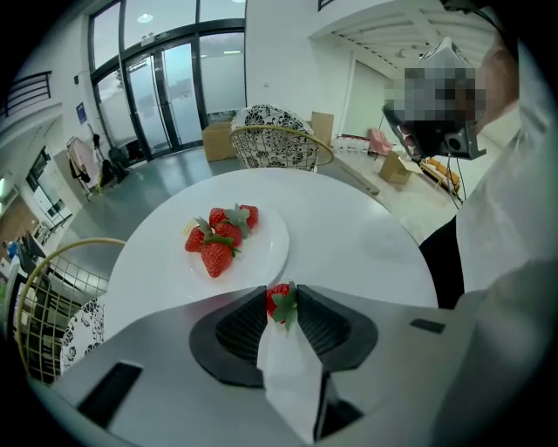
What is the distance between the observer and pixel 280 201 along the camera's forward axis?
8.88 inches

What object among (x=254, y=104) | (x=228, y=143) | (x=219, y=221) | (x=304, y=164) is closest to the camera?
(x=219, y=221)

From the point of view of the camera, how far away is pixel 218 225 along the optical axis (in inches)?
5.66

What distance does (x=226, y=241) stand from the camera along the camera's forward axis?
13.5 centimetres

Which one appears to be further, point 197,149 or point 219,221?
point 197,149

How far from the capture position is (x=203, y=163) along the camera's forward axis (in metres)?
1.98

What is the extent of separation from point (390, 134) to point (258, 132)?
16.998 feet

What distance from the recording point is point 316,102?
231.3 cm

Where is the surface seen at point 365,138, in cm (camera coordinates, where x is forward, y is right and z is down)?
(316.8, 254.0, -251.5)

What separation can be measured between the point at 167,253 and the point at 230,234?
0.10 metres

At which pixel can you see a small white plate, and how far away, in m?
[273,250], 0.152 m

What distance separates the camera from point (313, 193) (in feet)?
0.80

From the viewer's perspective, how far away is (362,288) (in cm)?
12.5

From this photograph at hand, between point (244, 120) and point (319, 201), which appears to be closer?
point (319, 201)

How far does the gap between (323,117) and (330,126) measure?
296 millimetres

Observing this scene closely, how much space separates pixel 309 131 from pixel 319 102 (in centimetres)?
317.6

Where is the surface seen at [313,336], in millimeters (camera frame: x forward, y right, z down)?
(78, 24, 85)

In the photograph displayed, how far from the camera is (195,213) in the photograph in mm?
201
